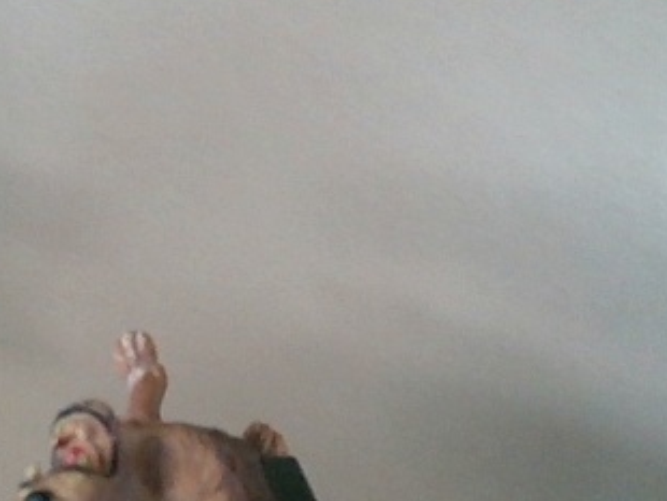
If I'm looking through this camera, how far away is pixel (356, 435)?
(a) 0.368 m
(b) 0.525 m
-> (a)
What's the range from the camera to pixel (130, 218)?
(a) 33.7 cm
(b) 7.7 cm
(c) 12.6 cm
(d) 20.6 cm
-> (a)
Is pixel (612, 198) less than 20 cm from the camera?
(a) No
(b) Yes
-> (a)
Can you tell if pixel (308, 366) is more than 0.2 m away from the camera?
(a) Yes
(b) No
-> (a)
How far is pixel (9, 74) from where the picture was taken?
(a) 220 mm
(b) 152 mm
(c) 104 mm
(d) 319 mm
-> (d)
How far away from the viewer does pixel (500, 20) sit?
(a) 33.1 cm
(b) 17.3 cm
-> (a)
